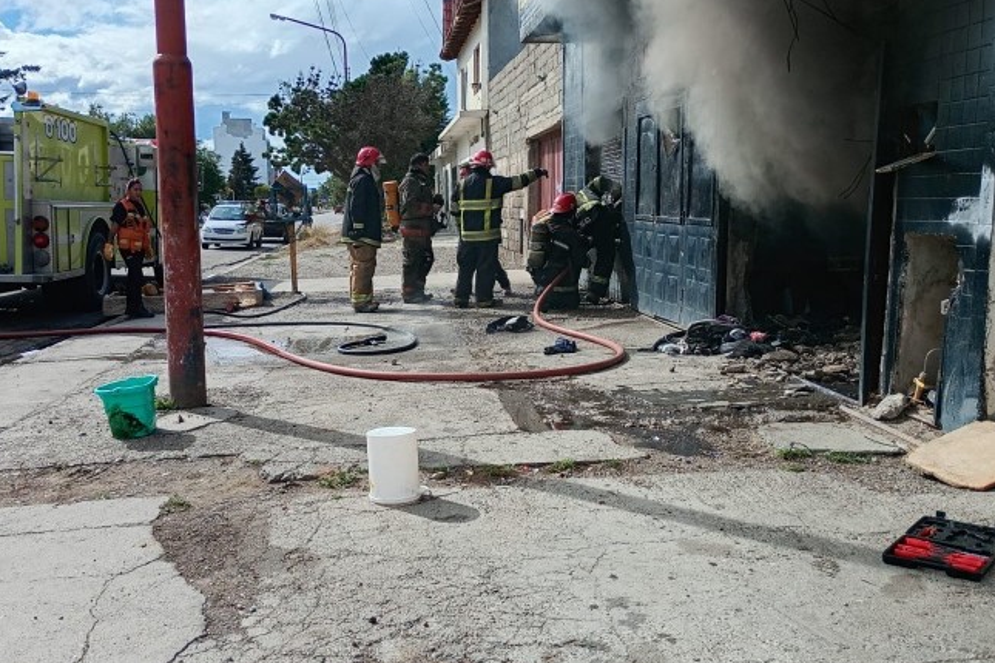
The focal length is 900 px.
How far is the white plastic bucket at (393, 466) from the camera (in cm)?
398.0
